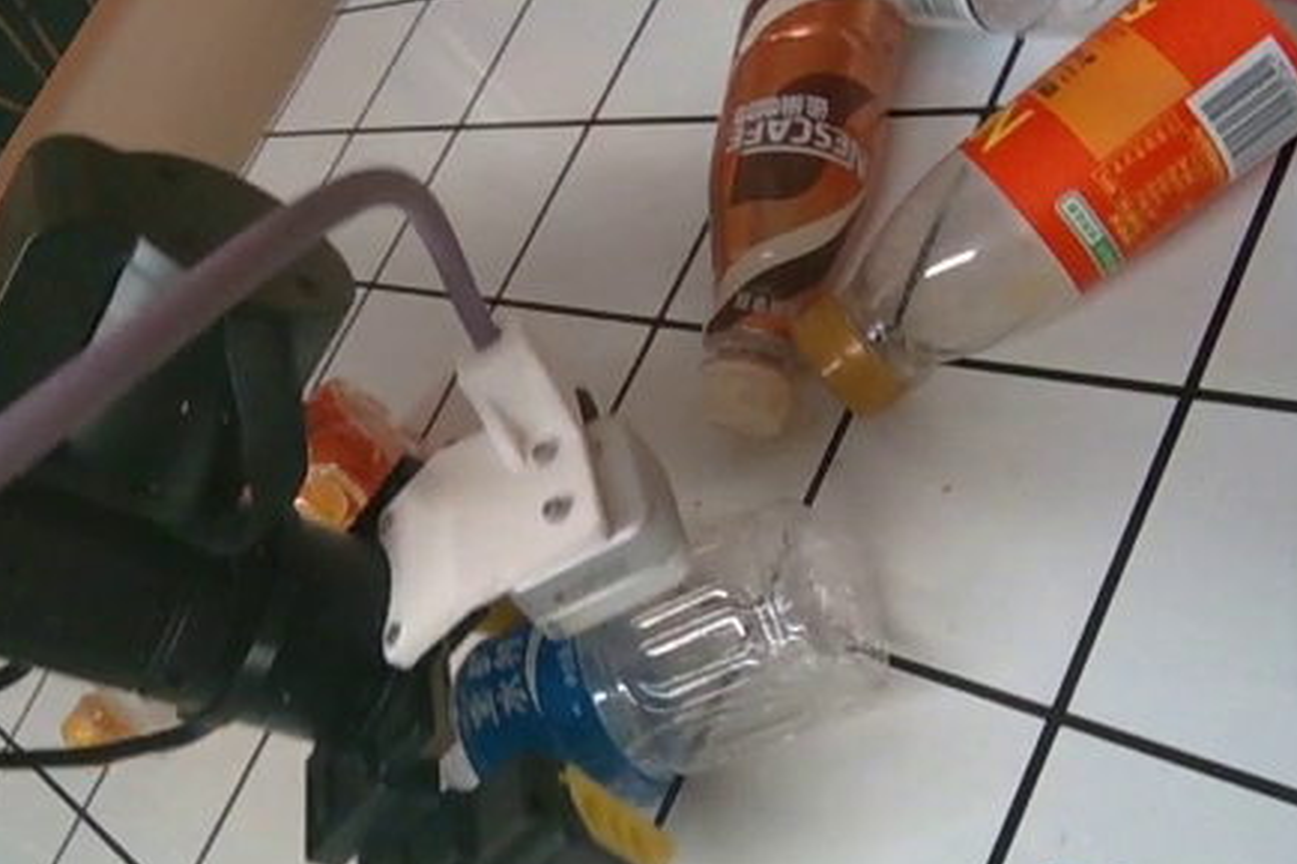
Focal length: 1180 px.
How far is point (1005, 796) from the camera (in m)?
0.313
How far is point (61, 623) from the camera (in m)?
0.253
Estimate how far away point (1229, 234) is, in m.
0.342
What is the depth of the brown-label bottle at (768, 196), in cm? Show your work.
Real size ≈ 5.0 cm
Edge pixels: (711, 184), (854, 216)
Size in pixels = sqrt((854 - 711)^2 + (216 - 184)^2) = 147 px
Distance from the camera = focal length * real size / size in pixels = 1180 * 5.0 / 147 = 40.1 cm
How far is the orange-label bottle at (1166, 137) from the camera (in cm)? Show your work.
Real size ≈ 5.5 cm
Edge pixels: (1085, 39), (1212, 194)
Size in pixels = sqrt((1212 - 1085)^2 + (194 - 39)^2) = 200 px
Distance from the camera = focal length * real size / size in pixels = 1180 * 5.5 / 200 = 32.5 cm
